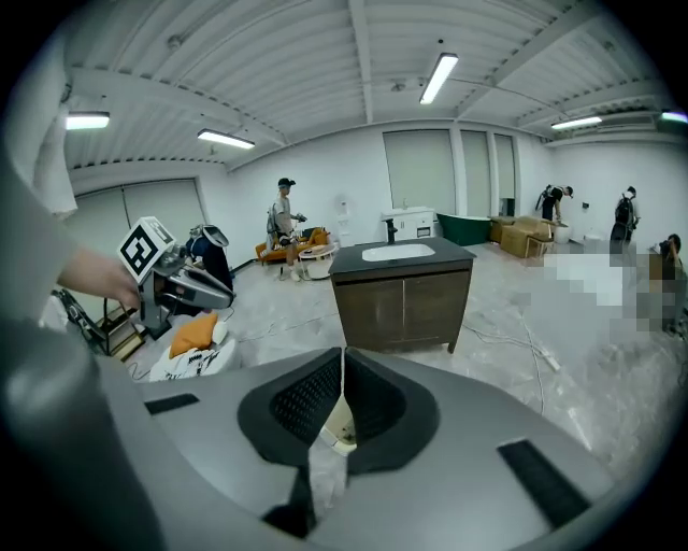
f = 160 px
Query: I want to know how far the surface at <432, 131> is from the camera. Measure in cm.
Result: ~261.7 centimeters
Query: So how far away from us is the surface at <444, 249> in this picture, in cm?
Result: ~88.7 centimeters
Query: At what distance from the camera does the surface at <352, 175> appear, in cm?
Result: ~320.9 centimeters
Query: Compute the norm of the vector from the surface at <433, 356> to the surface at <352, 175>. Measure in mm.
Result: ~3489 millimeters
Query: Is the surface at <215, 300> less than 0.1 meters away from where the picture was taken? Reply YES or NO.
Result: NO
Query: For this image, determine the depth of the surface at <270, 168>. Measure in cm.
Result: ~336.4 centimeters
